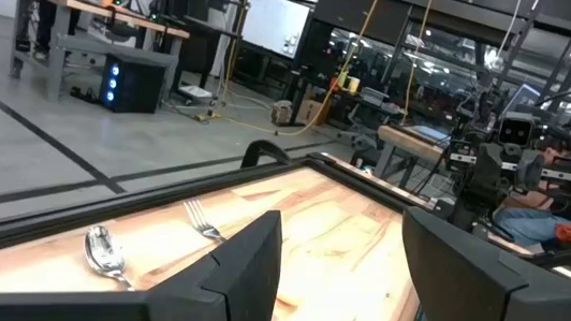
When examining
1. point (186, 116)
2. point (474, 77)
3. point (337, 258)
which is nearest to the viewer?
point (337, 258)

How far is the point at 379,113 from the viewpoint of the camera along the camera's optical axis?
13.827ft

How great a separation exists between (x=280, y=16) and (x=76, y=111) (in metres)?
3.034

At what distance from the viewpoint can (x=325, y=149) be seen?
4.558 m

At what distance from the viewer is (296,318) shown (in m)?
0.356

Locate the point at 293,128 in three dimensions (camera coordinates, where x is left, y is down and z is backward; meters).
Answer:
(-0.128, -0.470, -5.118)

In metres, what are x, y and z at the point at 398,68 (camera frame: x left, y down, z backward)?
(-1.548, -1.258, -4.647)

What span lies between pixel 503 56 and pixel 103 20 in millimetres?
4660

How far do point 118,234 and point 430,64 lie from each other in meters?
4.915

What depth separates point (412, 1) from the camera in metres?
4.587

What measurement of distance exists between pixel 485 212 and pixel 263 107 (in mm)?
5081

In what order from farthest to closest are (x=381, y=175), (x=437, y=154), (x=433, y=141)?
1. (x=381, y=175)
2. (x=433, y=141)
3. (x=437, y=154)

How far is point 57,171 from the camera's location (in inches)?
83.80

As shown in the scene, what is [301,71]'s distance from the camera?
4853 mm

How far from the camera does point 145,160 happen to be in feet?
8.801

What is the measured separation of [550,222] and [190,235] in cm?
261.4

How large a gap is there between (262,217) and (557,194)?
57.9 cm

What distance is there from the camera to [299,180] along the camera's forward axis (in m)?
0.740

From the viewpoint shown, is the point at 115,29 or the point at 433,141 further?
the point at 115,29

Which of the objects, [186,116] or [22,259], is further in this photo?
[186,116]

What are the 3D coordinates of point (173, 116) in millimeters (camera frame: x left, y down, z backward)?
(1223, -482, -3913)

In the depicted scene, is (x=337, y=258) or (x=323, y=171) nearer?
(x=337, y=258)

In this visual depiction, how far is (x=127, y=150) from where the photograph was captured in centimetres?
274.1
